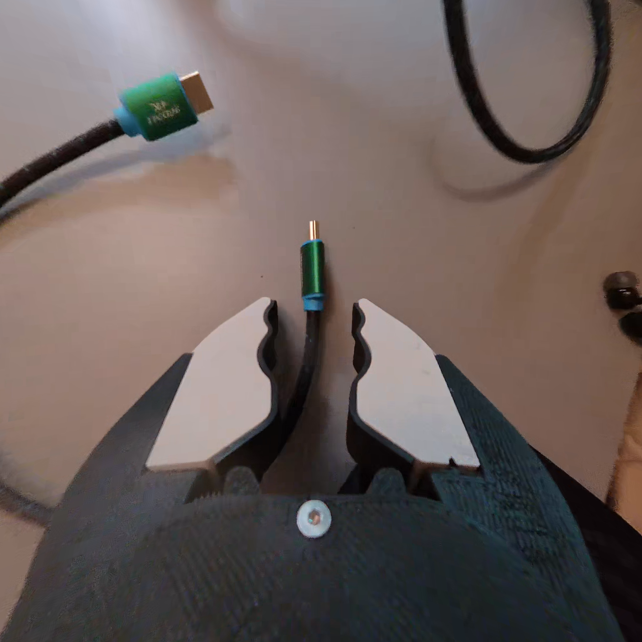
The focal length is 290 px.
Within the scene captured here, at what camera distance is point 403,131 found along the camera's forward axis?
6.44 inches

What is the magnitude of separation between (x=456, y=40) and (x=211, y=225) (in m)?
0.133

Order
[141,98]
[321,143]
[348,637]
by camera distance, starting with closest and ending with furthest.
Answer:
[348,637] < [141,98] < [321,143]

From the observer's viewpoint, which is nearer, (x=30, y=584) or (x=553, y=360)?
(x=30, y=584)

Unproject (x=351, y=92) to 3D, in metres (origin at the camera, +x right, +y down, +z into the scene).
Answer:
(0.017, -0.127, 0.161)

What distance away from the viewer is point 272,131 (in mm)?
154

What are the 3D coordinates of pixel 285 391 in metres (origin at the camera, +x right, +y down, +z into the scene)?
(-0.018, 0.036, 0.146)

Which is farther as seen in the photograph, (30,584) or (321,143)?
(321,143)

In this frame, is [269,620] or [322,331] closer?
[269,620]

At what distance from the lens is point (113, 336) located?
13.8 centimetres

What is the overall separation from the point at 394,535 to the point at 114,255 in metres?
0.162

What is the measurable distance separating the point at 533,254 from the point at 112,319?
0.229 m

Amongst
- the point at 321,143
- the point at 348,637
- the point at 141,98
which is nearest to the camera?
the point at 348,637

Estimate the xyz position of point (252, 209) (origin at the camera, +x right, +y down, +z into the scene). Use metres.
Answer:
(-0.036, -0.058, 0.150)

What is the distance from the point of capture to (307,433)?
146 mm

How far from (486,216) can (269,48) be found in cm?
15.2

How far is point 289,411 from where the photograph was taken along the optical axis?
143 millimetres

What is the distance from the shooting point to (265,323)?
0.108 m

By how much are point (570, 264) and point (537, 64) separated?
0.123 metres

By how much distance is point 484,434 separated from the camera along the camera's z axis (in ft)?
0.227

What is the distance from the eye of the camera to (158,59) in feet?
0.490

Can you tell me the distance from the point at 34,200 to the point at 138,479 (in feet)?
0.518

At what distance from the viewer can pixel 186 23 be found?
15.2cm
